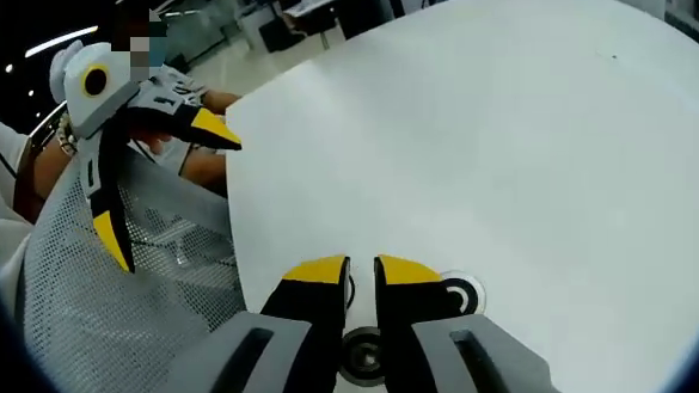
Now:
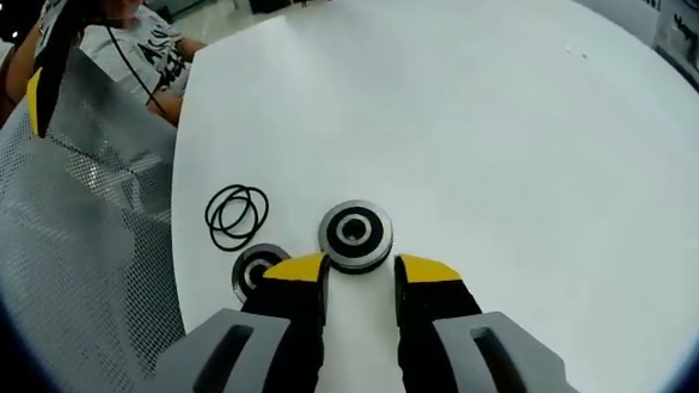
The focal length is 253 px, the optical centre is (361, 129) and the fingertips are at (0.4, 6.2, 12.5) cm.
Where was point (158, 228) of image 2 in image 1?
[228, 304]
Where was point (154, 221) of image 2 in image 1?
[220, 292]
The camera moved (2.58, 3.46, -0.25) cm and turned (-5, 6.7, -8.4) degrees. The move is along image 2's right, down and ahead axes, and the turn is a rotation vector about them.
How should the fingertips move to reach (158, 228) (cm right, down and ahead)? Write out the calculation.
In image 1: (228, 304)
Lens distortion: too large to triangulate
Depth ≈ 16.3 cm
Right of the camera ≈ -18.7 cm
Down from the camera ≈ 9.1 cm
Offset = (right, down, depth) - fingertips = (-18.7, 9.1, 16.3) - (0.4, 6.2, 12.5) = (-19.1, 2.9, 3.8) cm
If I closed now, would that point be between the fingertips? no
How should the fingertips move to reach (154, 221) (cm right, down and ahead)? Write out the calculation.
In image 1: (220, 292)
Lens distortion: too large to triangulate
Depth ≈ 16.7 cm
Right of the camera ≈ -19.5 cm
Down from the camera ≈ 8.7 cm
Offset = (right, down, depth) - fingertips = (-19.5, 8.7, 16.7) - (0.4, 6.2, 12.5) = (-19.9, 2.5, 4.2) cm
If I closed now, would that point be between the fingertips? no
